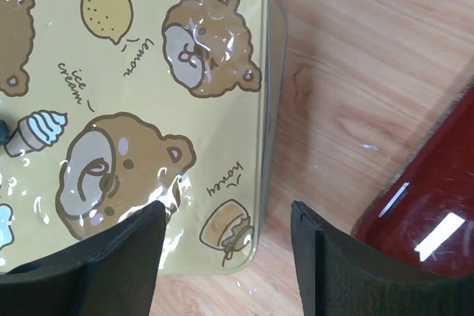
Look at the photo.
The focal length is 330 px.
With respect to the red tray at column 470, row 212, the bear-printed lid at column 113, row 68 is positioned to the left in the frame.
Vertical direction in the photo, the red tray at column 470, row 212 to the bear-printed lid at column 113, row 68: up.
